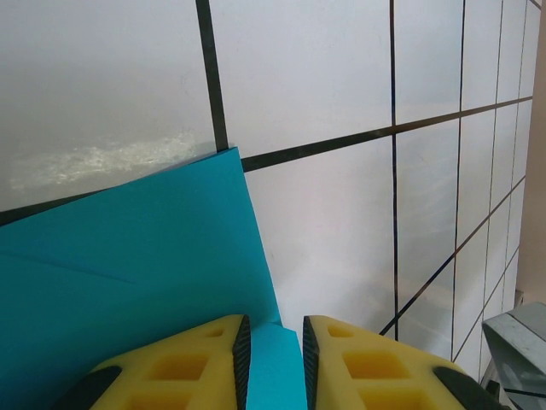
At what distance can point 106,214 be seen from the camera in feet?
0.222

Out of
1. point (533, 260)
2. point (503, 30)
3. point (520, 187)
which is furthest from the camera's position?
point (533, 260)

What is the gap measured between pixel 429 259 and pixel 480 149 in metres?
0.122

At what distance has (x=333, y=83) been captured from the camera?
12.0cm

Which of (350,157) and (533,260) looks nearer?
(350,157)

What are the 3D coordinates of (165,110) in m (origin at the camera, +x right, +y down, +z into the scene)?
(-0.024, -0.022, 0.076)

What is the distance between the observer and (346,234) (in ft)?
0.451

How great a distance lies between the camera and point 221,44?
85mm

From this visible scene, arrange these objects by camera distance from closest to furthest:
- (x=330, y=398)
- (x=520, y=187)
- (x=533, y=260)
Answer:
1. (x=330, y=398)
2. (x=520, y=187)
3. (x=533, y=260)

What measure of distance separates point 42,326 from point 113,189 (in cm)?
2.9

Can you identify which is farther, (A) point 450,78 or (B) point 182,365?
(A) point 450,78

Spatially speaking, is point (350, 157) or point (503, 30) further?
point (503, 30)

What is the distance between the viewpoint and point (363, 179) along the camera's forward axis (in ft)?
0.465

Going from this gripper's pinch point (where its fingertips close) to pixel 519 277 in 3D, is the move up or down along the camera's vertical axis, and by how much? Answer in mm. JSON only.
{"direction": "down", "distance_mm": 79}

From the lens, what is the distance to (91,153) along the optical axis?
0.217ft

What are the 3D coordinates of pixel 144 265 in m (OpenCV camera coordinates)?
(-0.028, 0.013, 0.074)

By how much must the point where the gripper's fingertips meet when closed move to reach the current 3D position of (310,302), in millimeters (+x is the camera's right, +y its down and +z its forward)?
(13, 1, 30)

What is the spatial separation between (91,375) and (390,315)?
0.152m

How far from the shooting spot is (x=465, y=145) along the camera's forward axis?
240 mm

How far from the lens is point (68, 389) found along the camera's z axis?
0.216 ft

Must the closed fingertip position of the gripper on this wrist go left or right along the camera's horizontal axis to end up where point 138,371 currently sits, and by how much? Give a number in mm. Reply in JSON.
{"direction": "left", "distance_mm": 26}

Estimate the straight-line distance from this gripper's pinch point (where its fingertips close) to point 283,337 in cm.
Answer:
1.5

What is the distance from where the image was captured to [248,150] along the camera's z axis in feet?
0.312

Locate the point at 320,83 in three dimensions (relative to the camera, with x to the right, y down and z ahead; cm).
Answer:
(1.7, -4.2, 11.5)

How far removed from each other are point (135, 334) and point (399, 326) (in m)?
0.158

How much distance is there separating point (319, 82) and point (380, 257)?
0.293 feet

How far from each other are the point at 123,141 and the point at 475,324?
0.367 metres
